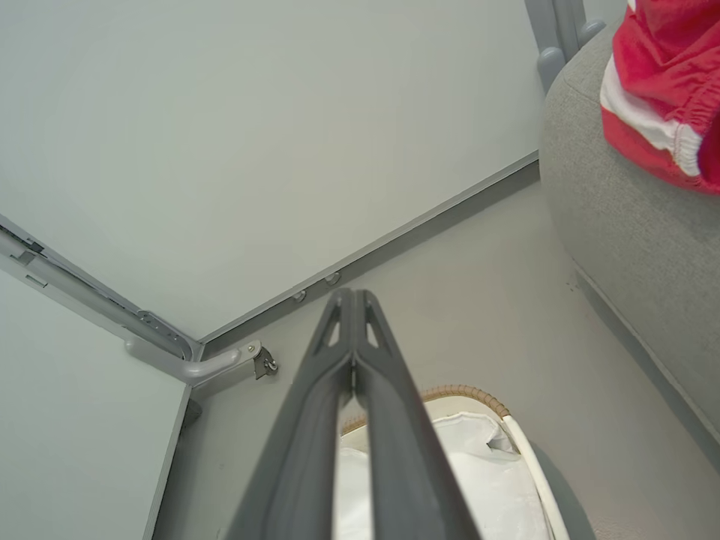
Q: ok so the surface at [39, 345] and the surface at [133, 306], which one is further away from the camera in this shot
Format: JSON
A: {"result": "surface at [133, 306]"}
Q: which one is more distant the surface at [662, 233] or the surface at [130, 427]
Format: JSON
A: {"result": "surface at [130, 427]"}
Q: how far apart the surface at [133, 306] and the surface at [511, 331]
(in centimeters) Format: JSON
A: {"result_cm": 75}
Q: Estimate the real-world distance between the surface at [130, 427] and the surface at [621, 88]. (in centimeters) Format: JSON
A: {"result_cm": 79}
